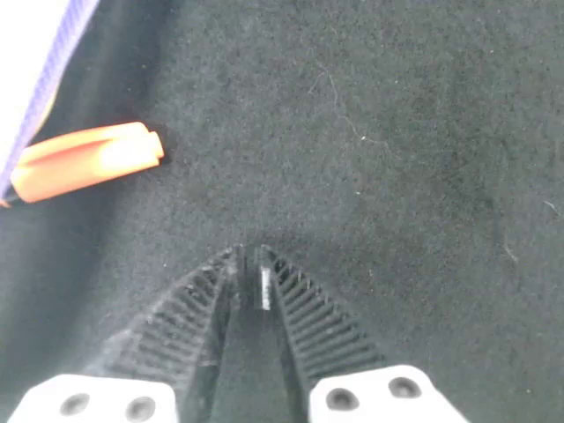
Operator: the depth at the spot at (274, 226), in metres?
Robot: It's 0.150 m away.
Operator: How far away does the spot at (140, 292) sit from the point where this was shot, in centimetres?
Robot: The camera is 14.2 cm from the spot at (140, 292).
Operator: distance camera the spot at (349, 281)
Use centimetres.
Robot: That's 15.5 cm.
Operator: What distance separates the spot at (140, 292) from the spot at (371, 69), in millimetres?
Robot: Straight line: 120 mm.
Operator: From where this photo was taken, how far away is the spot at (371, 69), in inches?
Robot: The depth is 6.2 in.
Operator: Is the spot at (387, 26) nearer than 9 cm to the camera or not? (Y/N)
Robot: N
